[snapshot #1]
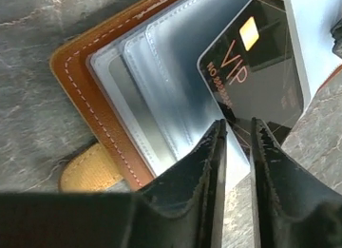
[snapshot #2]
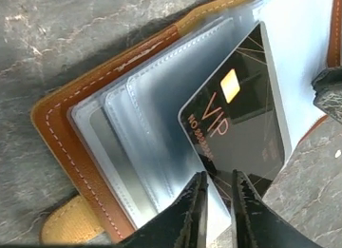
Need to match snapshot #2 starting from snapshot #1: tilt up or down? up
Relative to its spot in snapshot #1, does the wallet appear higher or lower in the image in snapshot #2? lower
